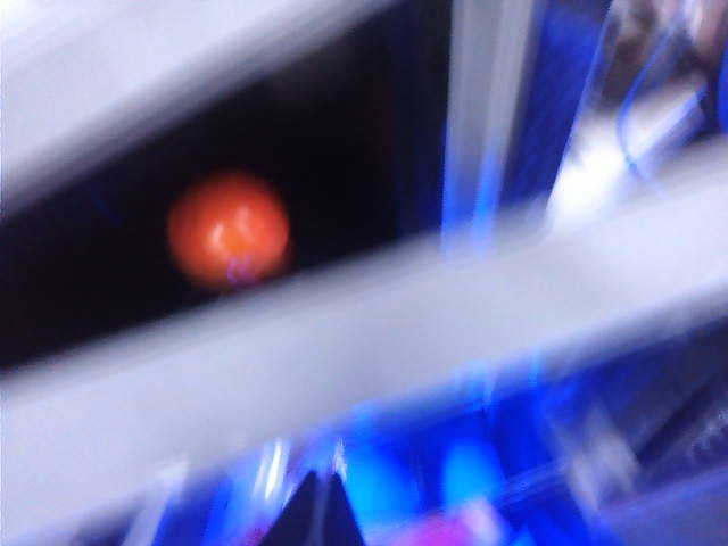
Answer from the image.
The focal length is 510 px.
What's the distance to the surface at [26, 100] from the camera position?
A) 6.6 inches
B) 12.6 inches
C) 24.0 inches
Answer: A
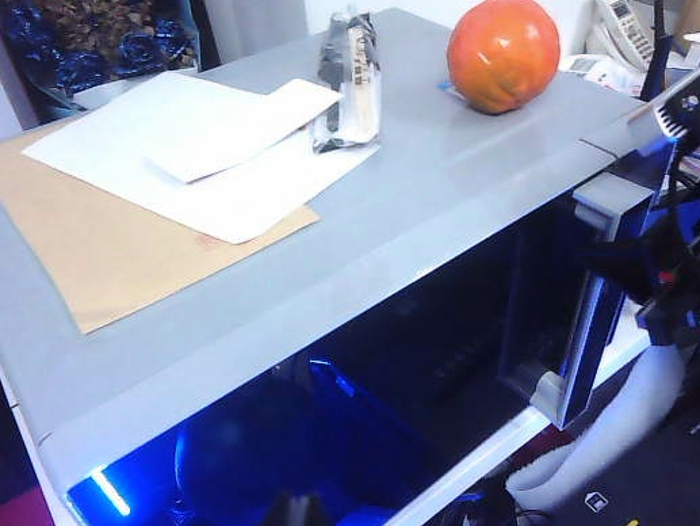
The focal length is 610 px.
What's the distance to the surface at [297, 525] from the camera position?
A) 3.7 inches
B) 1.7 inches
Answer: A
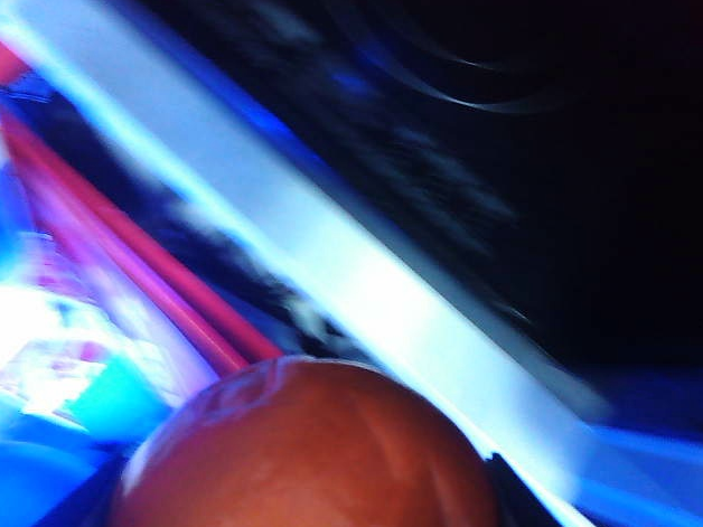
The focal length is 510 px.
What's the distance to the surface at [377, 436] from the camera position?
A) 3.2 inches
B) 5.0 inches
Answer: A
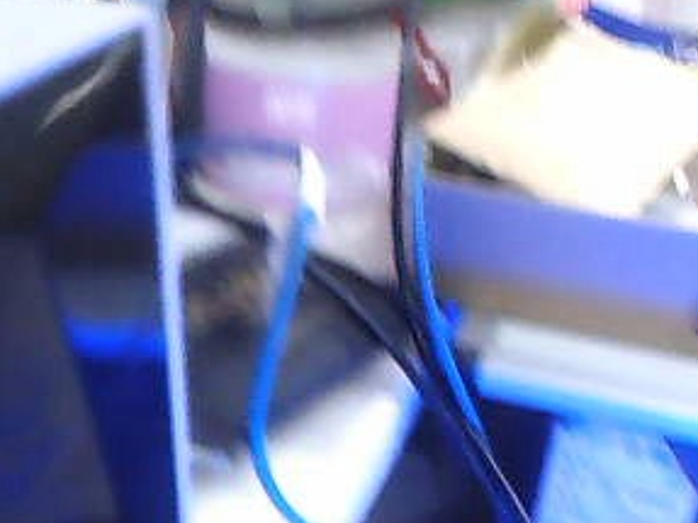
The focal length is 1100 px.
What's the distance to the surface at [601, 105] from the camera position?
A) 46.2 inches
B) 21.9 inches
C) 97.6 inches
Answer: B
